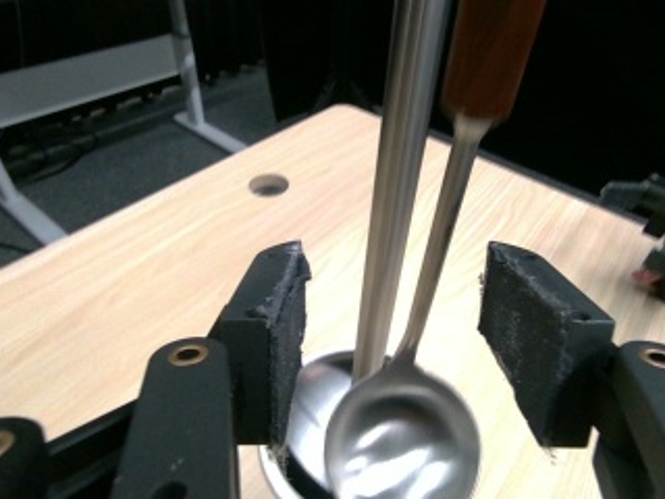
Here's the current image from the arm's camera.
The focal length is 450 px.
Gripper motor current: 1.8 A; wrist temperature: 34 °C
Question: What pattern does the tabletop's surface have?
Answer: Light wood grain

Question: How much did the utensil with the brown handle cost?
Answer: I can't tell its price from the photo.

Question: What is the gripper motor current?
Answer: The gripper motor current is 1.8 A.

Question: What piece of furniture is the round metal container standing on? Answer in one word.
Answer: Table

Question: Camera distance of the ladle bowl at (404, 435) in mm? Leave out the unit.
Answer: 197

